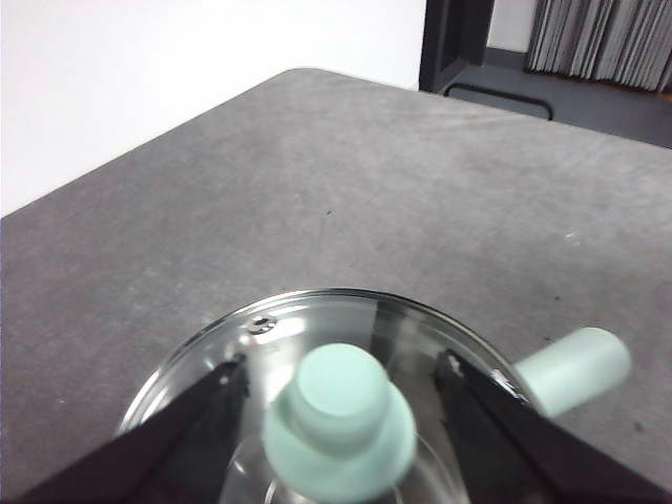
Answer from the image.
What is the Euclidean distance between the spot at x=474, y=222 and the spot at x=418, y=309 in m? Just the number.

0.318

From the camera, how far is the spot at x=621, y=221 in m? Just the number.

0.525

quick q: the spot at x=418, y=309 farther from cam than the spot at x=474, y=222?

No.

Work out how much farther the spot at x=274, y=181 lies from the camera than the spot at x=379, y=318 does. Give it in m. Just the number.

0.340

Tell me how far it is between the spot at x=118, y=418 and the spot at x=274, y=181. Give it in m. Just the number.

0.319

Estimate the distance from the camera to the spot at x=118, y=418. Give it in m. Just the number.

0.333

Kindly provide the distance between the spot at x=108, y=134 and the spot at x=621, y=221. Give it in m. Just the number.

0.601

